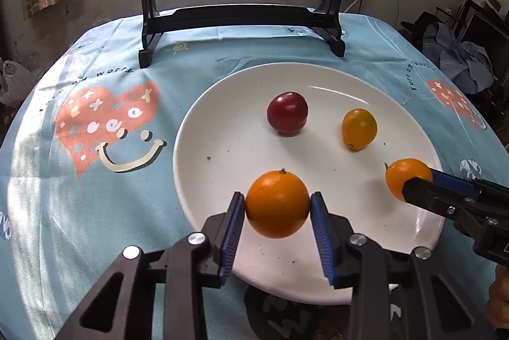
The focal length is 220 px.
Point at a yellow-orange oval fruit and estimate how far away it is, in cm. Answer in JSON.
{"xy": [359, 129], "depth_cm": 20.6}
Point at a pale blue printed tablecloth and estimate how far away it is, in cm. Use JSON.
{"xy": [96, 200], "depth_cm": 14.5}
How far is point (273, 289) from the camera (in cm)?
10.7
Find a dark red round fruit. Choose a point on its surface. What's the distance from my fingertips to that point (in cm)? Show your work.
Where the fingertips would meet: pixel (275, 198), depth ≈ 13.1 cm
Dark red round fruit: pixel (287, 113), depth ≈ 20.2 cm
Forward = object depth − fingertip depth = 20.2 − 13.1 = 7.1 cm
Right of the fingertips ≈ 1.0 cm
Down from the fingertips ≈ -6.0 cm
Total distance = √(forward² + right² + down²) = √(7.1² + 1.0² + (-6.0)²) = 9.3 cm
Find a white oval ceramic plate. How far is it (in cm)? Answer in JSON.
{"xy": [204, 143], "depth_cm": 19.2}
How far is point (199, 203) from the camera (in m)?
0.147
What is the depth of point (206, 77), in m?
0.270
